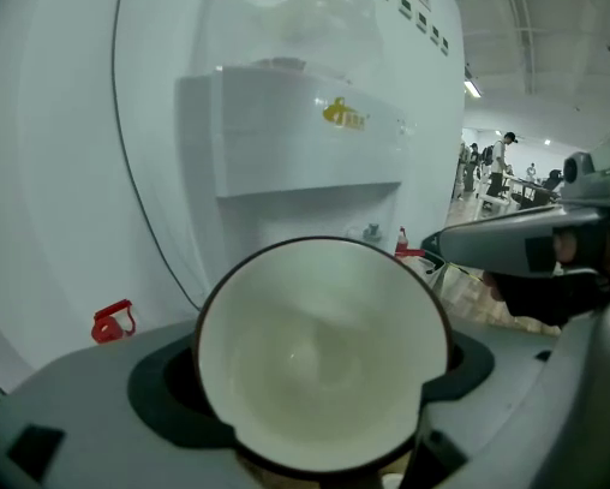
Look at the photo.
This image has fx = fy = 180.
what depth is the point at (357, 195) at
Answer:
22.8 centimetres
I'm trying to figure out if the point at (465, 314) or the point at (365, 191) is closer to the camera. Which?
Answer:
the point at (365, 191)
How far apart, point to point, are the point at (454, 256) and the point at (222, 127)?
Answer:
18.4 centimetres
Report the depth value at the point at (454, 256).
Answer:
10.3 centimetres
